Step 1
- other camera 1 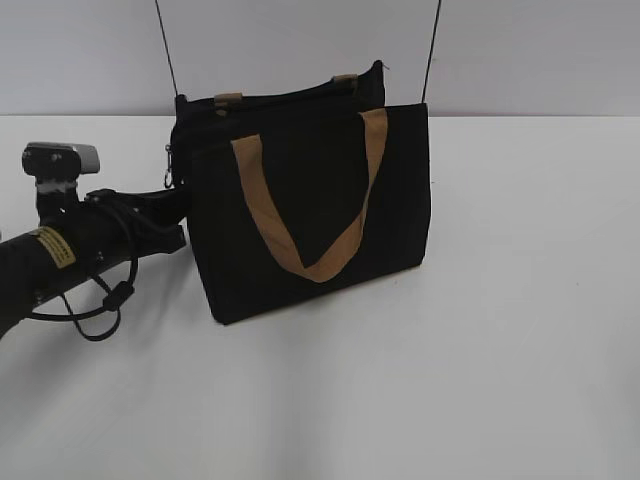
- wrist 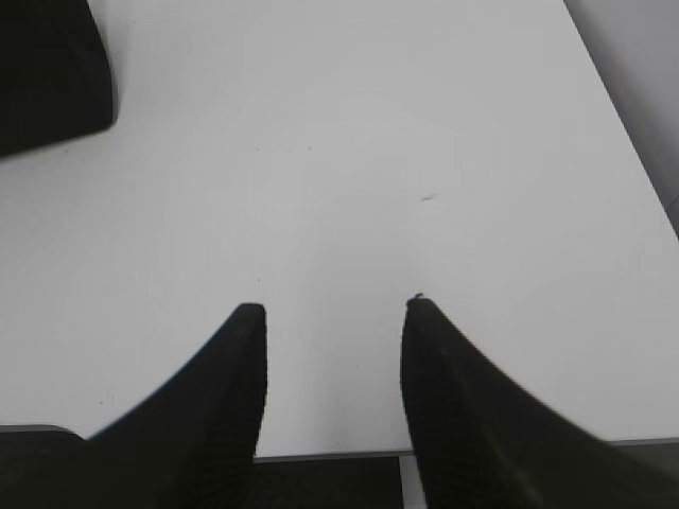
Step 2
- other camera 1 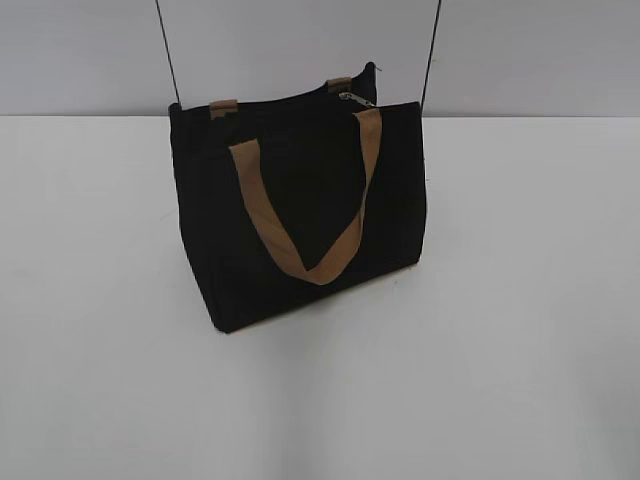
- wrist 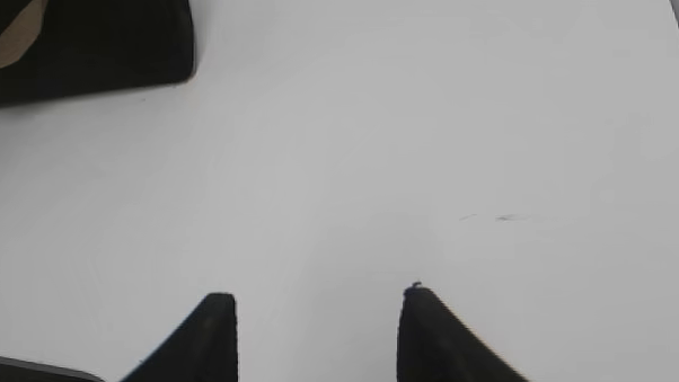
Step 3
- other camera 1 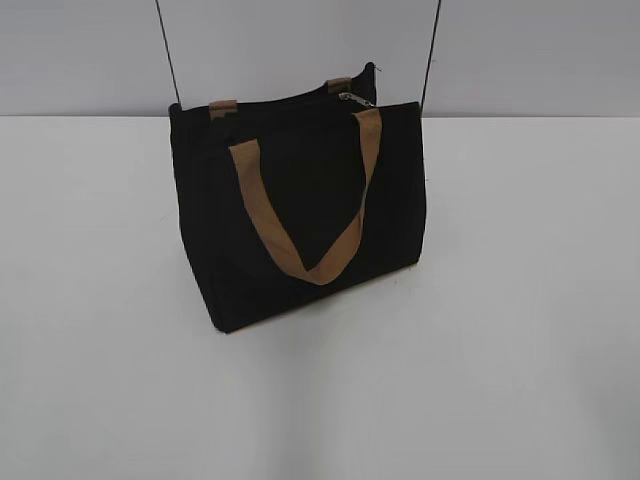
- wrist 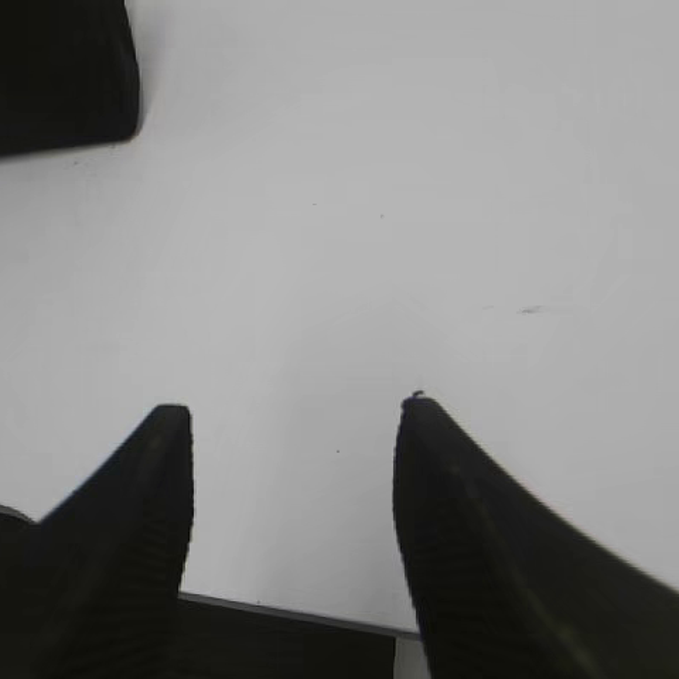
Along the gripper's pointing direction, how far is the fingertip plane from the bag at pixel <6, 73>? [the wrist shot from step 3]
295 mm.
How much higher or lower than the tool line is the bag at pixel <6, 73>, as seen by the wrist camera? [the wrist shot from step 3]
36 mm up.
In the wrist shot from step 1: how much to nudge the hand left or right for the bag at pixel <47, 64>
191 mm to the left.
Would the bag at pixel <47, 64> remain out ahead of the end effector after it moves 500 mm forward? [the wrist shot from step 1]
No.
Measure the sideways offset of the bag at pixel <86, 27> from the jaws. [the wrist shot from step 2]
149 mm to the left.
